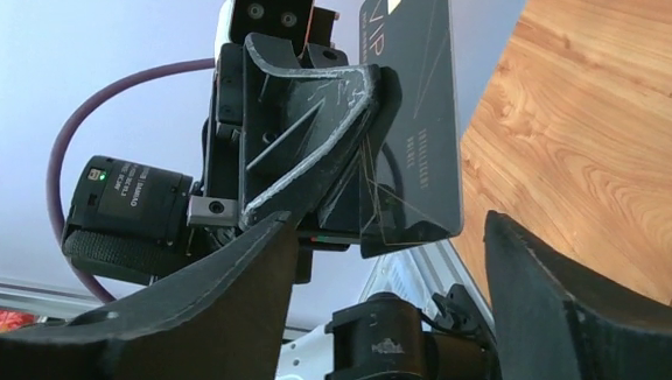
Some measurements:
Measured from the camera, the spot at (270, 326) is 102 mm away.
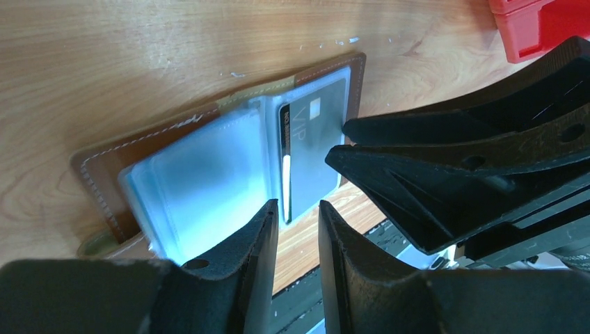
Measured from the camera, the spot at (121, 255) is 123 mm away.
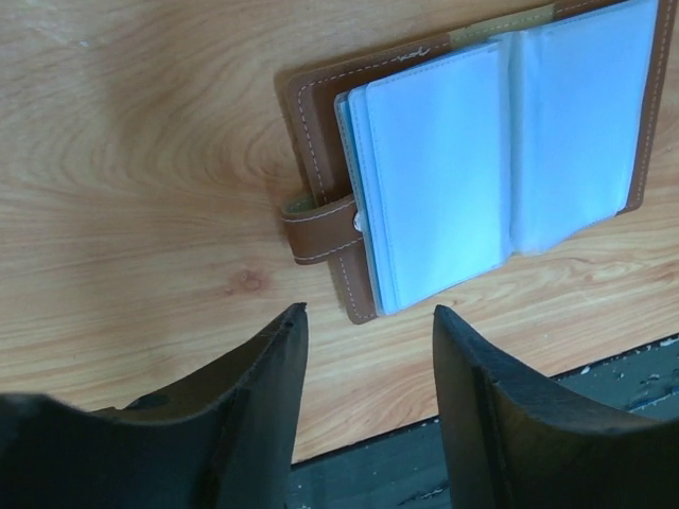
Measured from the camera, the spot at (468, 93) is 153 mm away.
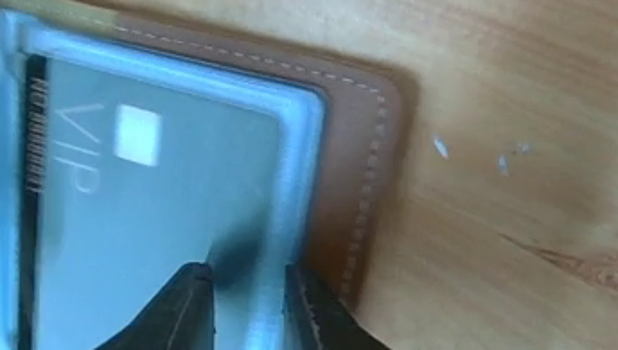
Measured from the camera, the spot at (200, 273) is 136 mm away.
